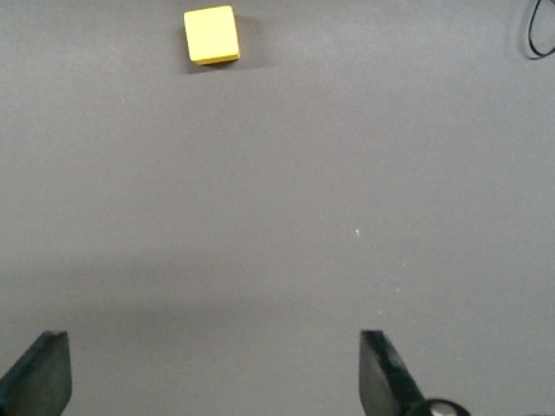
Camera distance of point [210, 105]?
~55.2 cm.
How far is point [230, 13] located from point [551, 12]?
~35.0 cm.
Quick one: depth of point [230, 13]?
~48.6 cm.
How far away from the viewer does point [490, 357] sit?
~62.0 cm.
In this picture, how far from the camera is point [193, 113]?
~55.3 cm.
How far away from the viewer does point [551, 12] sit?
~54.4 cm.
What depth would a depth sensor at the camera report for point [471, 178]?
~57.7 cm.
